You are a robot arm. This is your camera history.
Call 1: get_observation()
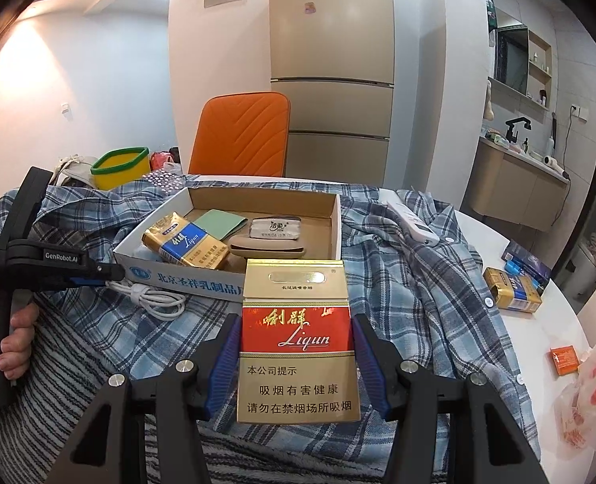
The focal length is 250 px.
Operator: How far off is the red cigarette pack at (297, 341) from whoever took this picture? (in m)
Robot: Estimated at 0.109 m.
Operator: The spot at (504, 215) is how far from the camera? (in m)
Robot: I'd say 1.062 m.
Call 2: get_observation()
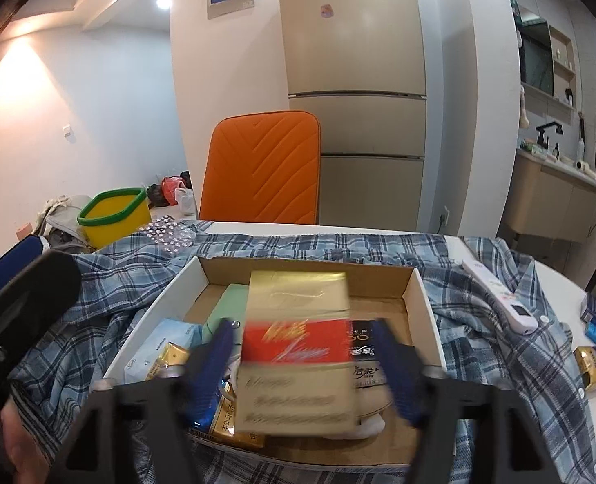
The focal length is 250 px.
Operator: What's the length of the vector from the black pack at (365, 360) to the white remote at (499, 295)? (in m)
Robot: ~0.182 m
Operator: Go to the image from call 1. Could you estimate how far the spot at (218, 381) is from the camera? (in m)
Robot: Roughly 0.076 m from the viewpoint.
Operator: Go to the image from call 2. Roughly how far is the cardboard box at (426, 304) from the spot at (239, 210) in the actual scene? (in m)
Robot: About 0.553 m.
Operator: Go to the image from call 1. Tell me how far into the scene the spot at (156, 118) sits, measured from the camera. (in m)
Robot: The camera is 2.565 m from the spot at (156, 118).
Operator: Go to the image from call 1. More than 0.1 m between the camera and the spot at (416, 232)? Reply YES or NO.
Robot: YES
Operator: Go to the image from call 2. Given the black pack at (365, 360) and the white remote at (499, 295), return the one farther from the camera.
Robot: I think the white remote.
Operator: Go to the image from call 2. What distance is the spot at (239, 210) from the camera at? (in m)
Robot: I'd estimate 0.652 m.
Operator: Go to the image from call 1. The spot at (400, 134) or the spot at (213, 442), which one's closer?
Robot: The spot at (213, 442), I think.
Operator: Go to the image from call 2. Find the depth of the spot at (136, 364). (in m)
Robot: The camera is 0.155 m from the spot at (136, 364).
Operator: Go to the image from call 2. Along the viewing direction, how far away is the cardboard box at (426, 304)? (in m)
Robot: The cardboard box at (426, 304) sits about 0.184 m away.
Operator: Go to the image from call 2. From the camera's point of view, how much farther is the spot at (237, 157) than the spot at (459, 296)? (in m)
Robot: The spot at (237, 157) is farther by 0.388 m.
